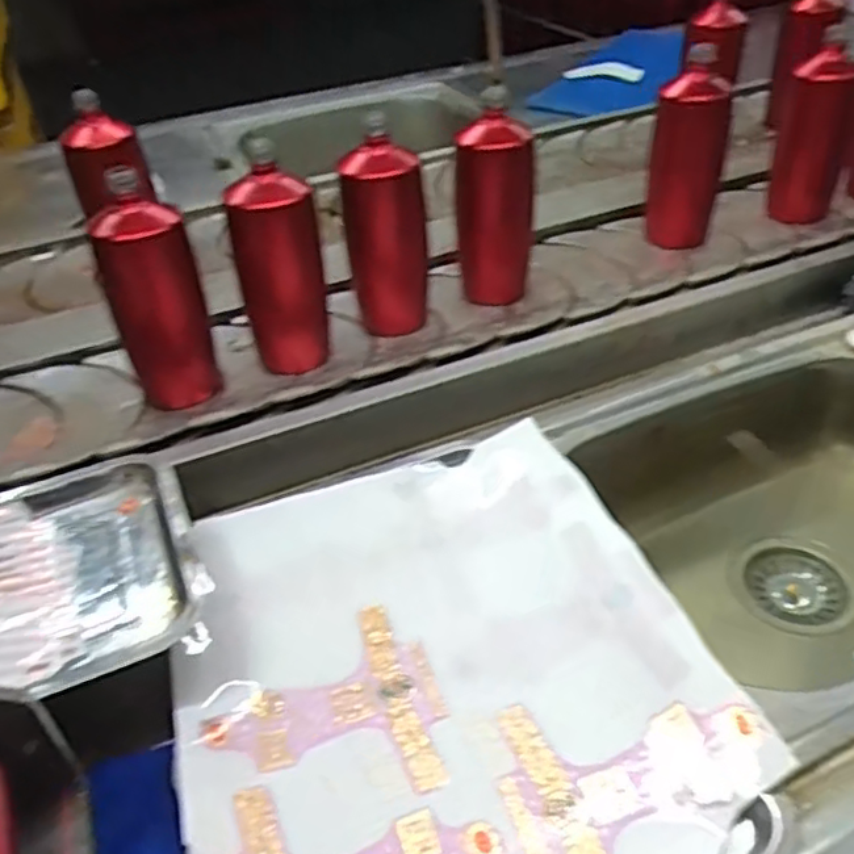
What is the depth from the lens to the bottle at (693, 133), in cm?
86.8
